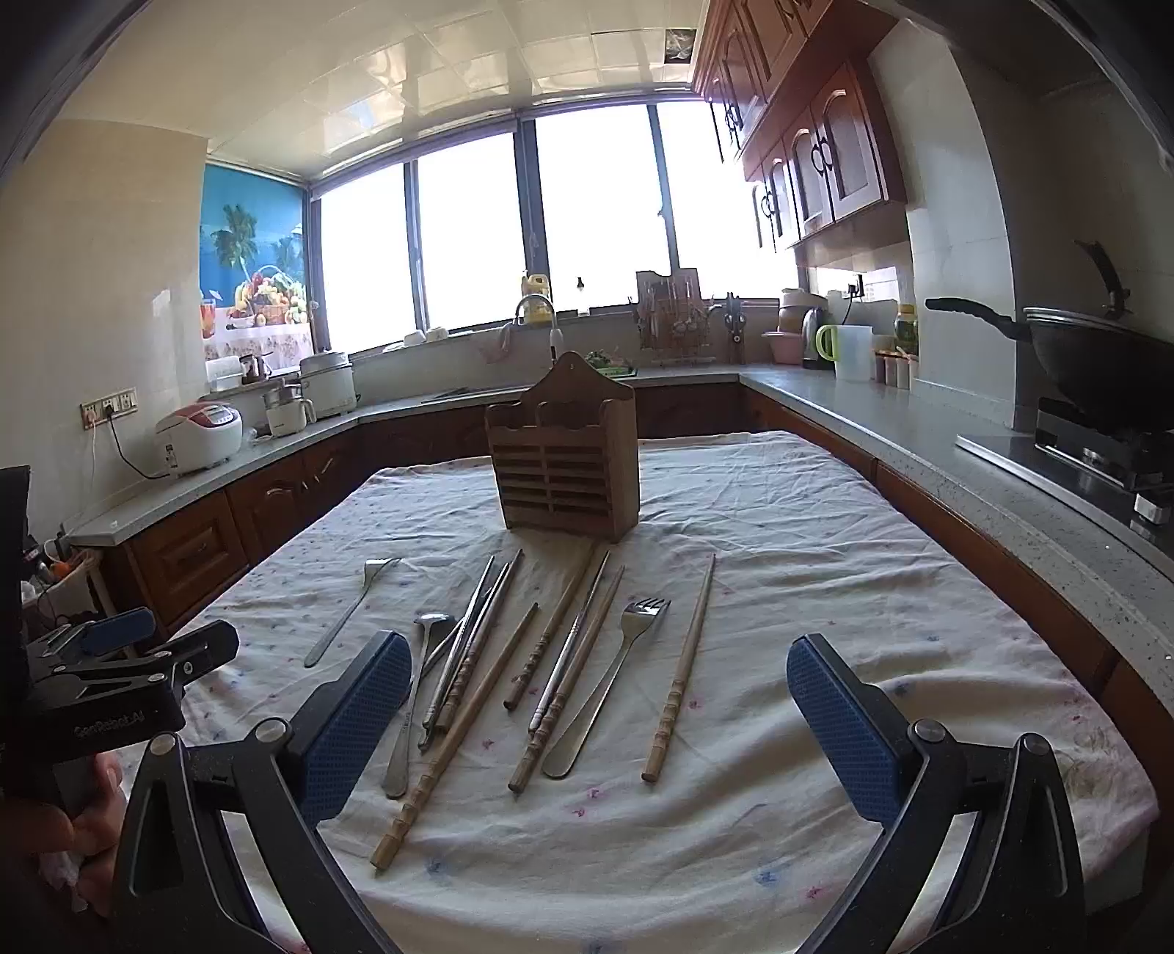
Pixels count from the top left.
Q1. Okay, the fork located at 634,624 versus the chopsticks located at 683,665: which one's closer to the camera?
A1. The chopsticks.

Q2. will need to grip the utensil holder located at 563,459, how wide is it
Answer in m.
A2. 0.157 m.

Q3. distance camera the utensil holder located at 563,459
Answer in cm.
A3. 43.7 cm.

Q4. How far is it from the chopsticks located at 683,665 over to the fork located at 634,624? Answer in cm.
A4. 5.6 cm.

